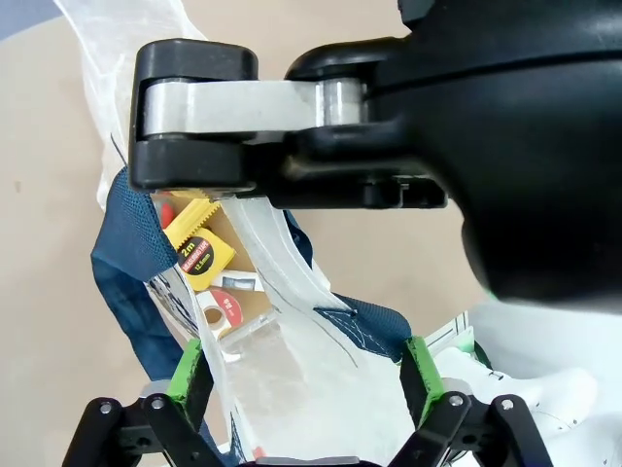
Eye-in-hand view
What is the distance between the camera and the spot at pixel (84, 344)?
Roughly 33.9 cm from the viewpoint.

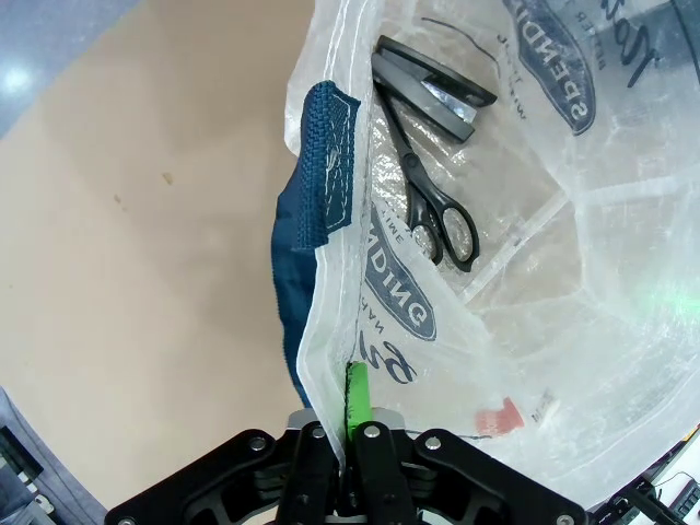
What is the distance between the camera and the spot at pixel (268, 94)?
Roughly 33.8 cm from the viewpoint.

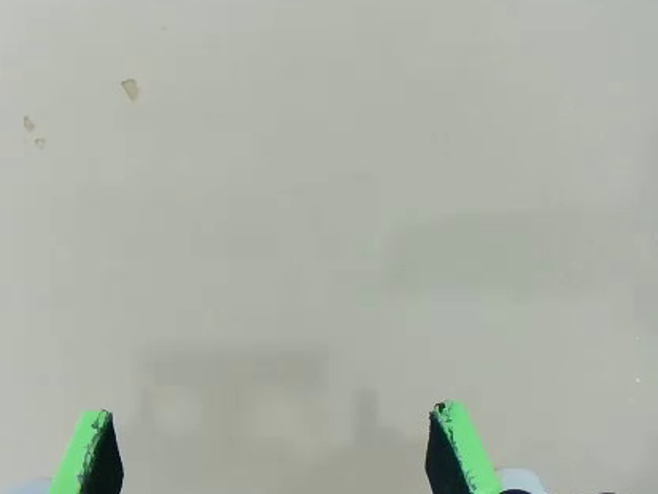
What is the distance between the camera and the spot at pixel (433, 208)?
Roughly 26.0 cm from the viewpoint.

